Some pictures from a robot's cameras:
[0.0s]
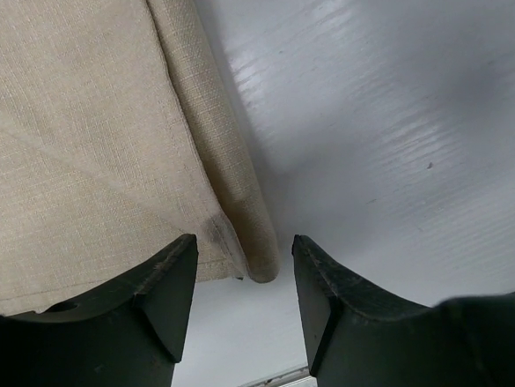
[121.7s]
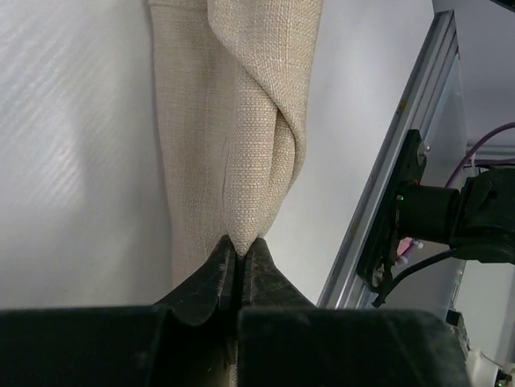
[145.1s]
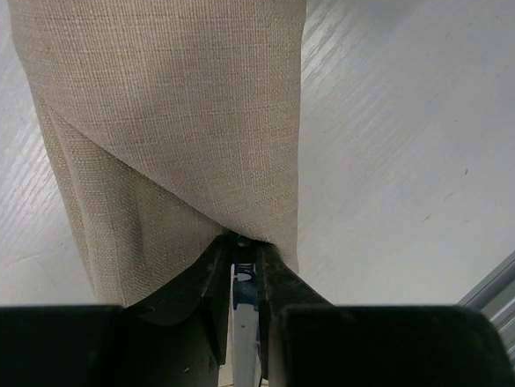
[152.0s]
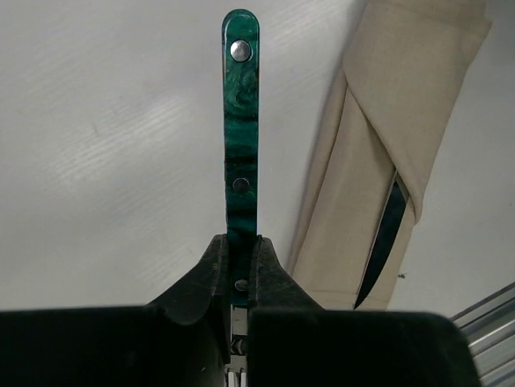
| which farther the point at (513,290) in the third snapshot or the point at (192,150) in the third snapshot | the point at (513,290) in the third snapshot |
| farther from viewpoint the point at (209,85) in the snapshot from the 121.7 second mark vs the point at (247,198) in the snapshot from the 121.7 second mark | the point at (209,85) in the snapshot from the 121.7 second mark |
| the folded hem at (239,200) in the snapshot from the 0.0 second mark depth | 170 mm |
